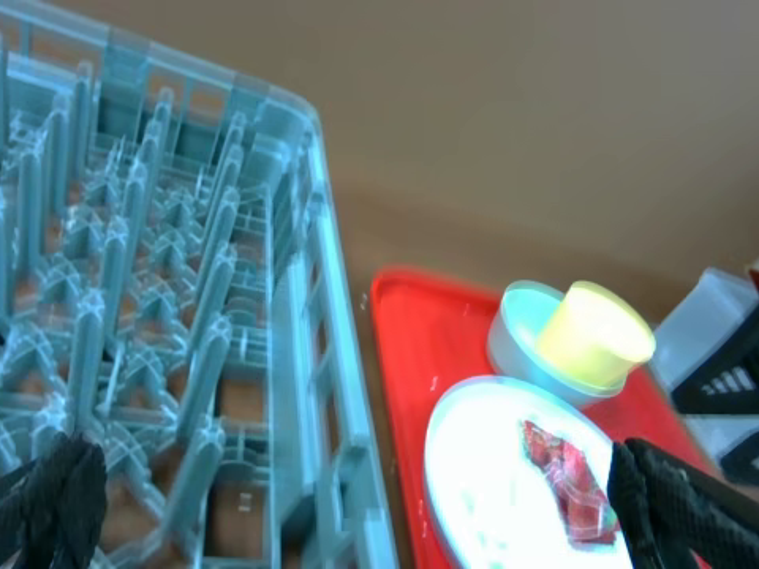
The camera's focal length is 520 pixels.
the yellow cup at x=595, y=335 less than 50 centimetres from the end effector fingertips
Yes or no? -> yes
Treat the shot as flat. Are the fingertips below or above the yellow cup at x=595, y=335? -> below
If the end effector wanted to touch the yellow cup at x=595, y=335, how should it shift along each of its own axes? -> right by 17.2 centimetres / down by 12.3 centimetres / forward by 24.6 centimetres
